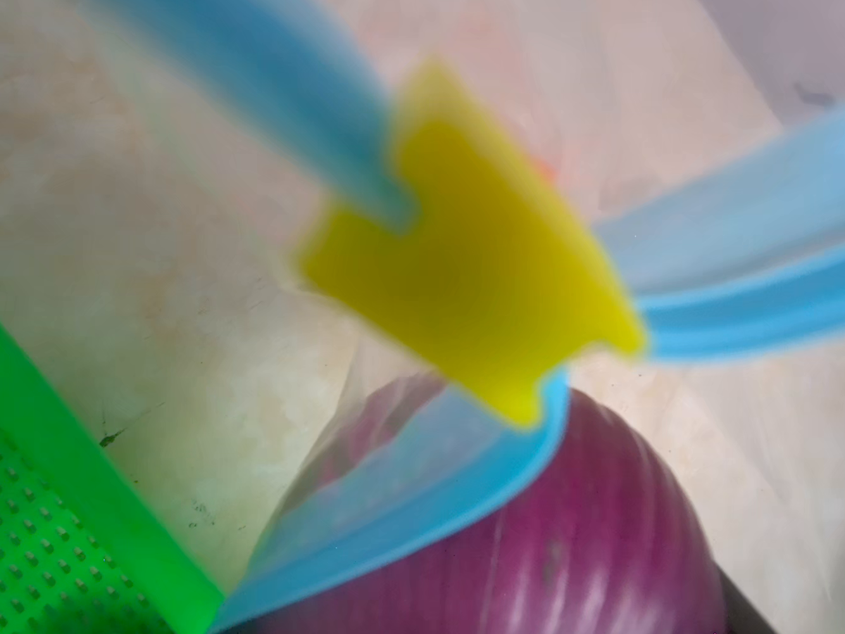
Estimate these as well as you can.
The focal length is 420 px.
**Question:** What's the approach distance from the fingertips to the green basket at x=26, y=559 in centimetres?
**Answer:** 6.9

**Question:** Please report the up or down distance, in the wrist camera image, between the gripper's pointing line and the green basket at x=26, y=559. (Unit: centimetres) Count up as positive.
**Answer:** -9.6

**Question:** Is the target, the green basket at x=26, y=559, left or right of where the fingers are?
**Answer:** left

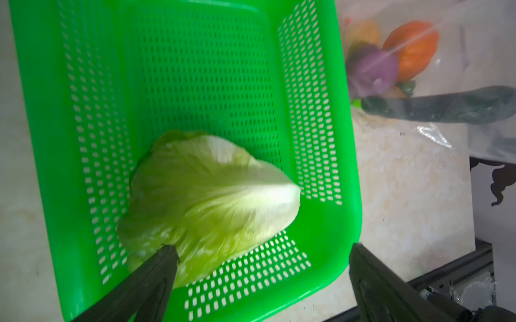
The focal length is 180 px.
**Question:** What's the approach distance from the fingertips to the green basket at x=131, y=69 in centimetres?
**Answer:** 17.4

**Question:** Please report the up or down distance, in the wrist camera image, between the gripper's pointing line and the green basket at x=131, y=69. (Unit: centimetres) Count up as positive.
**Answer:** 7.4

**Question:** Is the target, the green basket at x=131, y=69, left or right of where the fingers are?
**Answer:** left

